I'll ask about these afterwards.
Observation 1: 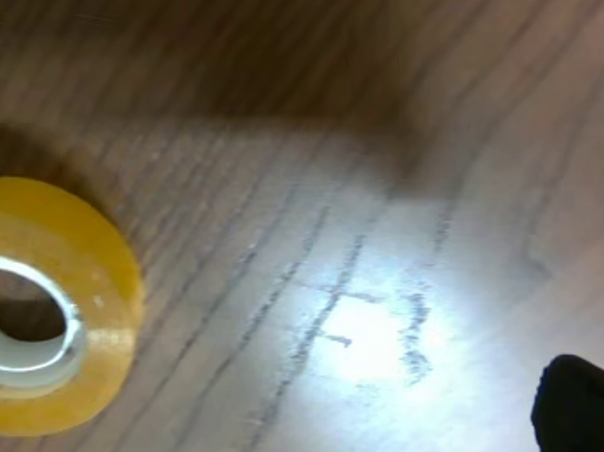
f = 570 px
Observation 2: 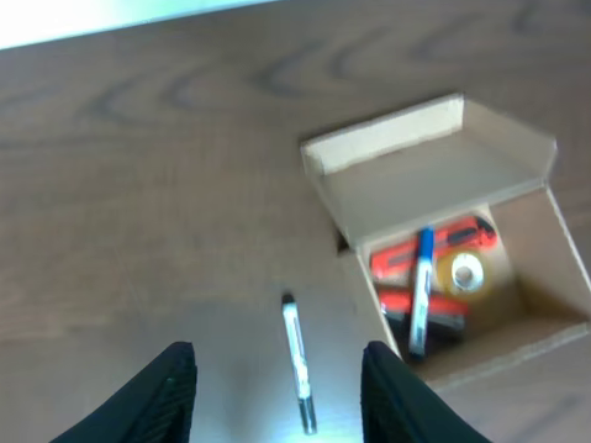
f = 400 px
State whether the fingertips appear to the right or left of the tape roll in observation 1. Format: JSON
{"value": "right"}
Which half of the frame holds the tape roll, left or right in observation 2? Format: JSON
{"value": "right"}
